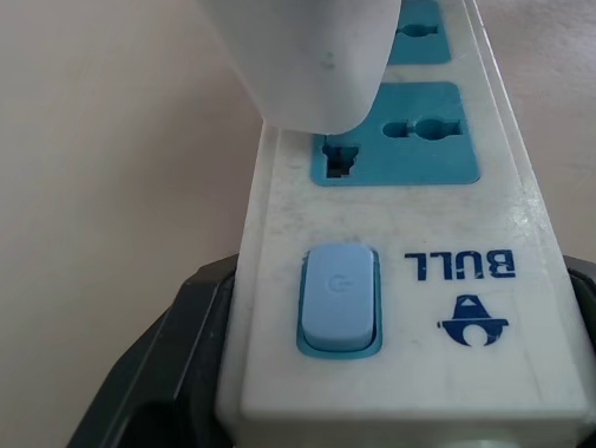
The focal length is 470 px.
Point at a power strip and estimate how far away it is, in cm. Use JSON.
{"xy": [510, 390], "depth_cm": 6.4}
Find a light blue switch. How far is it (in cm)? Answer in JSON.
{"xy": [339, 284], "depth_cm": 7.3}
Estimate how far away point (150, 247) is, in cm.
12.8
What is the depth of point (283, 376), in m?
0.066
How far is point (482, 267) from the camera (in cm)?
7.6
